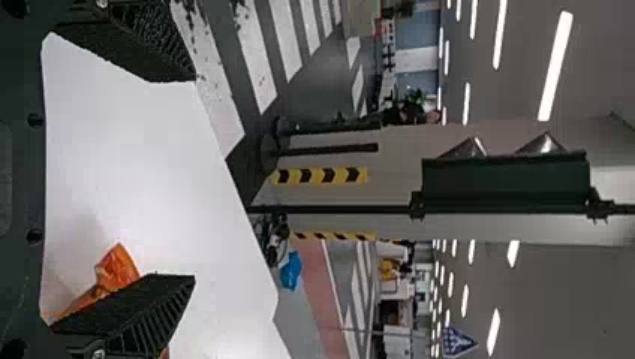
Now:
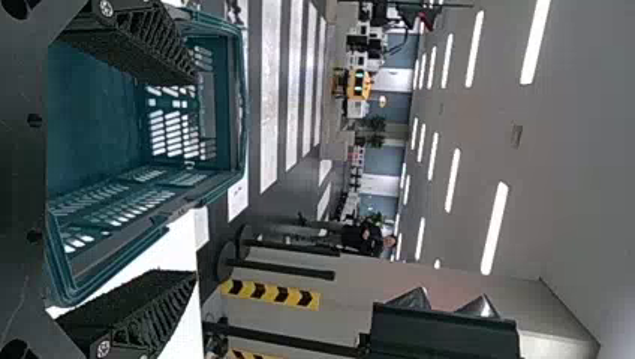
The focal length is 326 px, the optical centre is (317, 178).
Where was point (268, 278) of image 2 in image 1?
[313, 162]
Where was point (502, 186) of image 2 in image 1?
[565, 15]
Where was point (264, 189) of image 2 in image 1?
[290, 76]
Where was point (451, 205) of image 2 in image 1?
[500, 60]
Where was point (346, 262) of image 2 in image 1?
[389, 134]
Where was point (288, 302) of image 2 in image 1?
[336, 181]
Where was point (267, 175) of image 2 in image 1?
[290, 61]
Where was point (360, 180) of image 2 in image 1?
[393, 58]
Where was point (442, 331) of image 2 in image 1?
[500, 174]
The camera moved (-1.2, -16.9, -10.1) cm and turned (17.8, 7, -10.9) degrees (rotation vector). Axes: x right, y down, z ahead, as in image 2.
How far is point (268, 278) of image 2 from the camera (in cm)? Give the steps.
Match in image 1: (313, 162)
Lens distortion: small
With the camera's turn undone = (313, 162) rotated by (-17.8, -7, 10.9) degrees = (265, 261)
Shift in y = 261 - 278 = -17 px
Pixels from centre = 261 - 178 = 83 px
Depth = (focal length * move down - pixels from centre * move ahead) / shift = (326 * (-16.9) - 83 * (-10.1)) / (-17) = (-5509.4 - (-838.3)) / (-17) = -4671.1 / (-17) = 274.8 cm
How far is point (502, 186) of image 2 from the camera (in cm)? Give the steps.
Match in image 1: (565, 15)
Lens distortion: small
With the camera's turn undone = (565, 15) rotated by (-17.8, -7, 10.9) degrees = (505, 172)
Shift in y = 172 - 186 = -14 px
Pixels from centre = 172 - 178 = -6 px
Depth = (focal length * move down - pixels from centre * move ahead) / shift = (326 * (-16.9) - (-6) * (-10.1)) / (-14) = (-5509.4 - 60.6) / (-14) = -5570 / (-14) = 397.9 cm
